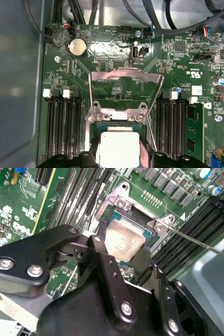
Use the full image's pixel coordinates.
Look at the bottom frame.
Operator: which one closer to camera, the spot at pixel x=51, y=182 or the cpu at x=124, y=241? Use a full sentence.
Robot: In the depth comparison of the spot at pixel x=51, y=182 and the cpu at x=124, y=241, the closer one is the spot at pixel x=51, y=182.
Operator: Estimate how far from the lens the open motherboard socket at x=134, y=217 is. (Unit: cm) Use a full sentence.
Robot: From the viewpoint of this photo, the open motherboard socket at x=134, y=217 is 14.0 centimeters away.
Operator: Tell me the distance between the camera and the spot at pixel x=46, y=203. (Unit: cm) Use a full sentence.
Robot: In camera coordinates, the spot at pixel x=46, y=203 has a depth of 11.1 centimeters.
